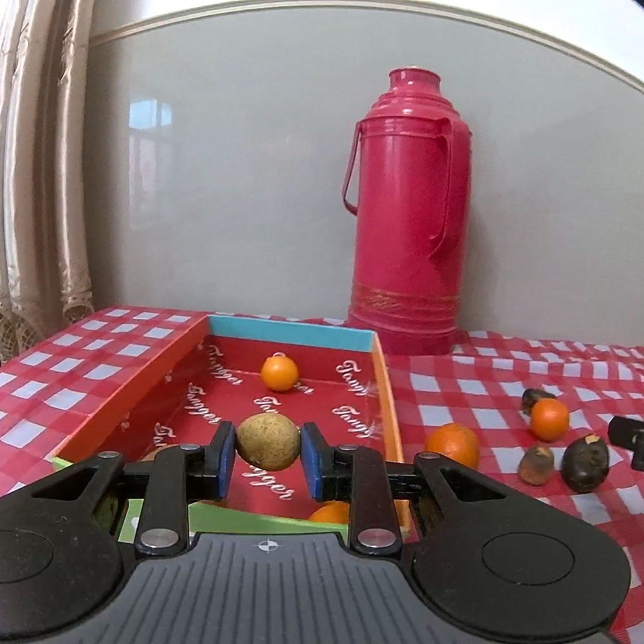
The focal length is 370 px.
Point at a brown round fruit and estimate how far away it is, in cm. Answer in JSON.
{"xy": [267, 439], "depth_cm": 13.2}
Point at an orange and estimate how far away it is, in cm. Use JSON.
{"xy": [456, 441], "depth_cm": 21.8}
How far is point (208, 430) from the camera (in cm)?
27.9
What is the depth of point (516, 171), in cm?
44.2
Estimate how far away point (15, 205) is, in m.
0.47
